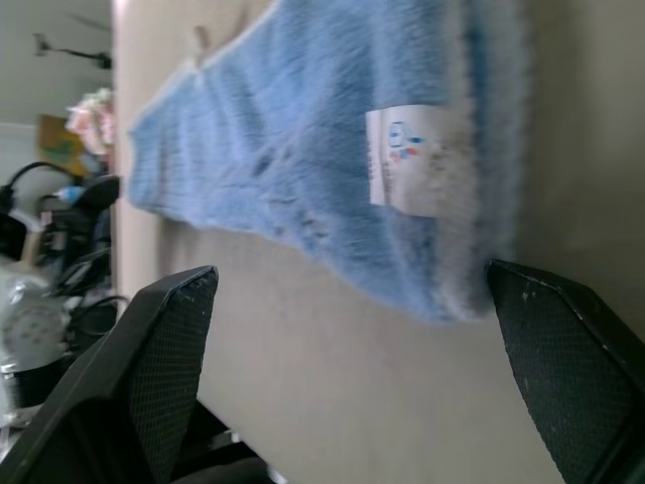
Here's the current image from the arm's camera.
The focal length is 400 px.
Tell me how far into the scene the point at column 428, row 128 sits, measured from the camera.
The camera is 94 millimetres from the point at column 428, row 128.
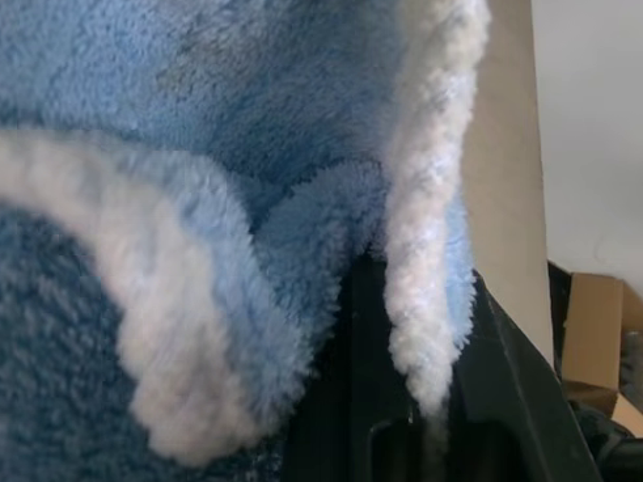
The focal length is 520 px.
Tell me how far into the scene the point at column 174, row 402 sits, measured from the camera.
The camera is 66 millimetres from the point at column 174, row 402.
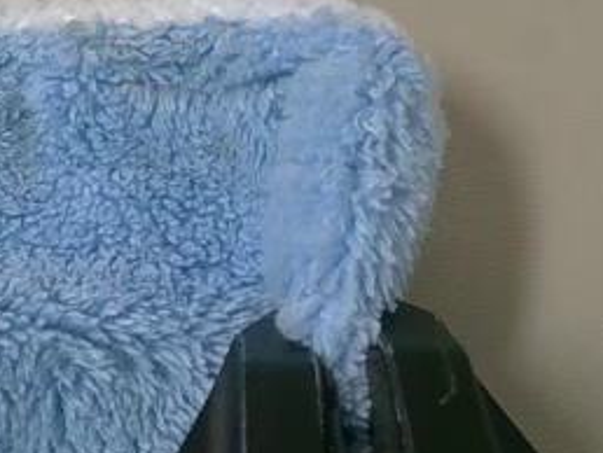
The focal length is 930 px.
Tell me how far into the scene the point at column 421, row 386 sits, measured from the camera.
The camera is 73 millimetres from the point at column 421, row 386.
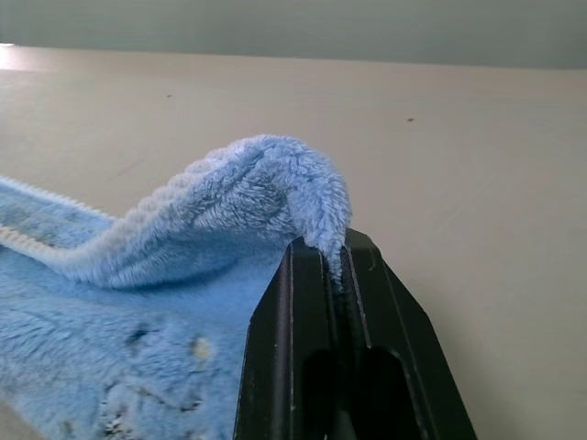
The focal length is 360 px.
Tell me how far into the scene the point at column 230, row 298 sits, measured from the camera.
The camera is 109 millimetres from the point at column 230, row 298.
